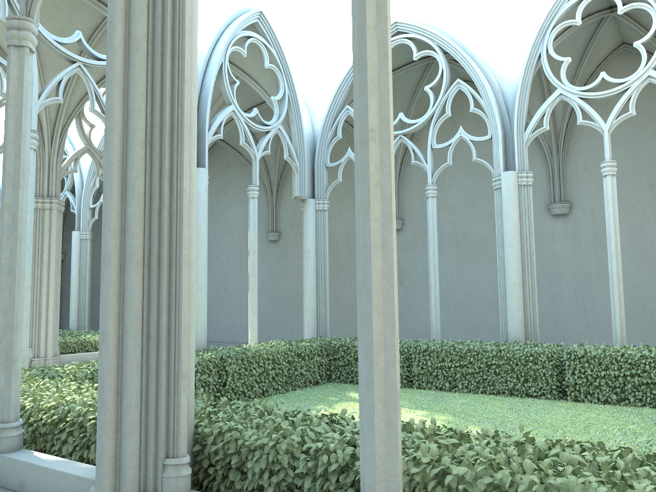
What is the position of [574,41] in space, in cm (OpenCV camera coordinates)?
(560, -465, 1292)

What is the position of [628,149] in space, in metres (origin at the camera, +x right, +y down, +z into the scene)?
(7.13, -2.29, 13.51)

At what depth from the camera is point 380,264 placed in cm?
264

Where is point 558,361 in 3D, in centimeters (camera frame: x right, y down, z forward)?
(369, 185, 910)

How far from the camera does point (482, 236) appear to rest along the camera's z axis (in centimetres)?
1533

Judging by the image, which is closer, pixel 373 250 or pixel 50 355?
pixel 373 250

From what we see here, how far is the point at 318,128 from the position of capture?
13876mm

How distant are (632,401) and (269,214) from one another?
12988 millimetres

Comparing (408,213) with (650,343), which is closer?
(650,343)

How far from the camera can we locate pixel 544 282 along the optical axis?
14343 millimetres

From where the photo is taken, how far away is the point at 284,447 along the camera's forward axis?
10.8 feet

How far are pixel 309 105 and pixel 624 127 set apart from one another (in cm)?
769

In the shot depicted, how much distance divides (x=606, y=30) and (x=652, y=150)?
295cm

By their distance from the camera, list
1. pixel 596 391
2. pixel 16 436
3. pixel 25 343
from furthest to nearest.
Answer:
pixel 596 391 → pixel 25 343 → pixel 16 436

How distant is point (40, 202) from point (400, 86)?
9.40 meters

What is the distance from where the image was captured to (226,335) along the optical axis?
20231 mm

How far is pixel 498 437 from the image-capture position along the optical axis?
11.1ft

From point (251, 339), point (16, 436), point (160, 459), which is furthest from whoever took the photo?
point (251, 339)

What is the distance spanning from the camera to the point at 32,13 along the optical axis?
15.6 feet

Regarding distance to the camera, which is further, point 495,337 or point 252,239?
point 495,337

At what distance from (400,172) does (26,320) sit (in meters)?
11.5

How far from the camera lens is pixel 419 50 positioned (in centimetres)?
1377

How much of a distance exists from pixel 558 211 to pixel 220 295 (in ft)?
39.0
